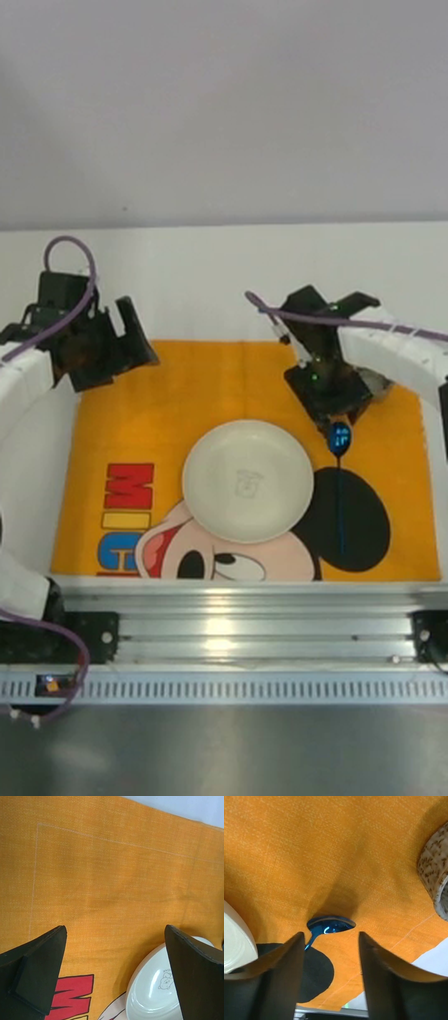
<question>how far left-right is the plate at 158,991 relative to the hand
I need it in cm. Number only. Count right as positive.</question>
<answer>8.2</answer>
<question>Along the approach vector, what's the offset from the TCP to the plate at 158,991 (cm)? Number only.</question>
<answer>1.8</answer>
